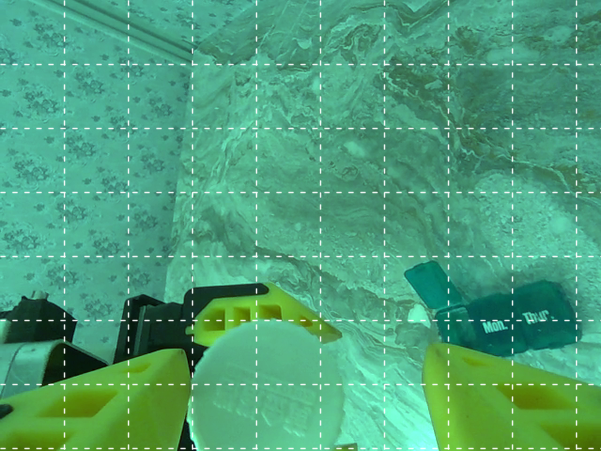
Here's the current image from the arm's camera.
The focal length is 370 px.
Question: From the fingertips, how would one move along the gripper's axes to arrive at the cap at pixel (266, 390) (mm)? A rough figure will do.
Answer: left by 10mm, then down by 7mm, then back by 2mm

